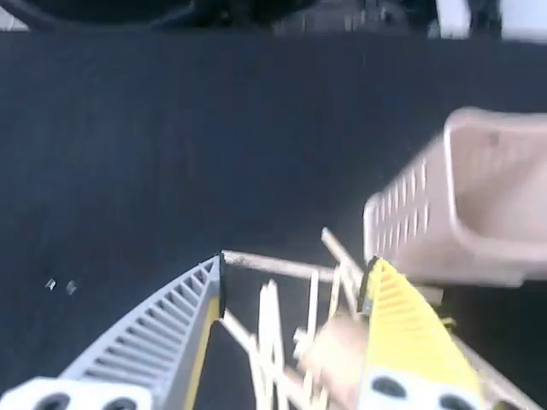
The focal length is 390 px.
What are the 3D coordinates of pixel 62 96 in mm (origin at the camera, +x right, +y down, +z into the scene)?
(-199, -102, 386)

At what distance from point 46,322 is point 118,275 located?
0.222 ft

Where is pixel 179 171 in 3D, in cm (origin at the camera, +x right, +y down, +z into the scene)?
(-7.8, -2.7, 36.3)

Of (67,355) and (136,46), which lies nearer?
(67,355)

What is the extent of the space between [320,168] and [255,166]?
0.060 metres

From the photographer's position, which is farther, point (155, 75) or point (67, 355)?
point (155, 75)

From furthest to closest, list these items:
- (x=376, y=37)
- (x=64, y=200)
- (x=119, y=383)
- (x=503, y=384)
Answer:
1. (x=376, y=37)
2. (x=64, y=200)
3. (x=503, y=384)
4. (x=119, y=383)

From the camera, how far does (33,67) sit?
0.396m

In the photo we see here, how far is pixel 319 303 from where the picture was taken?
328 millimetres

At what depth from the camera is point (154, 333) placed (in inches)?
3.51

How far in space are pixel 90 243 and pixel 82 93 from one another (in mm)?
153

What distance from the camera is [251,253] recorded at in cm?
34.1

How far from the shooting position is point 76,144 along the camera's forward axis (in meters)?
0.371

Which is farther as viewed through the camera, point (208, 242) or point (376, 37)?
point (376, 37)

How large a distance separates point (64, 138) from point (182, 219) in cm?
14.1

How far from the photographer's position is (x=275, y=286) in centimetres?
33.2

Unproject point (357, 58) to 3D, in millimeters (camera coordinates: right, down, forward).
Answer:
(96, -144, 399)

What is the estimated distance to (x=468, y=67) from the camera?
0.398 metres

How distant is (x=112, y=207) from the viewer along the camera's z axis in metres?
0.353

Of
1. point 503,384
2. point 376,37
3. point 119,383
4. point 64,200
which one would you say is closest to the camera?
point 119,383

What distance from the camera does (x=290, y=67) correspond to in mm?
396

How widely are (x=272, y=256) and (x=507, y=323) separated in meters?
0.203

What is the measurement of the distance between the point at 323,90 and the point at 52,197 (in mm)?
276
